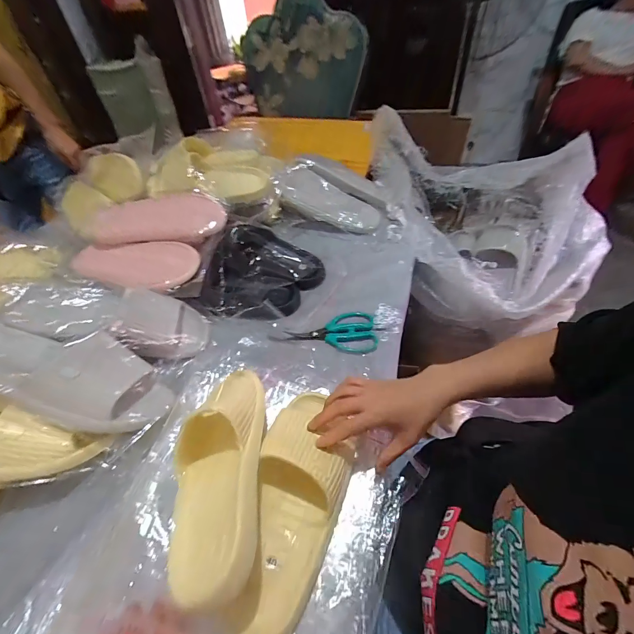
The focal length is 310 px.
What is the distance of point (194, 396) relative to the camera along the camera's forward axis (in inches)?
18.32

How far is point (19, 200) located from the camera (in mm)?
1124

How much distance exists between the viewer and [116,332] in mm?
443

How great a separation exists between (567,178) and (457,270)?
0.42 m

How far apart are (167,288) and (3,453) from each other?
10.95 inches

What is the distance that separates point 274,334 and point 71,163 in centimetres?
106.2

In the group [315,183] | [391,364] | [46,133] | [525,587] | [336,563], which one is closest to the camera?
[525,587]

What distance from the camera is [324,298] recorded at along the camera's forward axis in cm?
59.9

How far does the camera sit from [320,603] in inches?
12.01

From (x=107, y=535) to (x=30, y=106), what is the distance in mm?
1274

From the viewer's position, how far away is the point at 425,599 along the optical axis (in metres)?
0.32

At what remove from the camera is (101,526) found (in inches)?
14.08

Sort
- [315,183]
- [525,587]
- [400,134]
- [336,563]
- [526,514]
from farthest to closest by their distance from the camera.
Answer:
[400,134], [315,183], [336,563], [526,514], [525,587]

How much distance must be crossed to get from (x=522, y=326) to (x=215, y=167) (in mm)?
830

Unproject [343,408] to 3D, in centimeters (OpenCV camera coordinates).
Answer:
(3.1, 10.6, 36.5)

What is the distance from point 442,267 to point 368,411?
0.43 m

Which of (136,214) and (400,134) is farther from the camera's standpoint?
(400,134)

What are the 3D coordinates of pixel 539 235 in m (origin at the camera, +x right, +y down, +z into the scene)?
(0.523, -0.192, 0.740)

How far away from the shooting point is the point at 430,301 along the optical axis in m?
0.84

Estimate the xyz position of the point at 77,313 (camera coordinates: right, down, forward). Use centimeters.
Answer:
(-37.1, -0.6, 48.7)

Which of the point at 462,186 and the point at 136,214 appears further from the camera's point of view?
the point at 462,186

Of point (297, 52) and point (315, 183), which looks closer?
point (315, 183)

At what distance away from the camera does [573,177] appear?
77.1cm
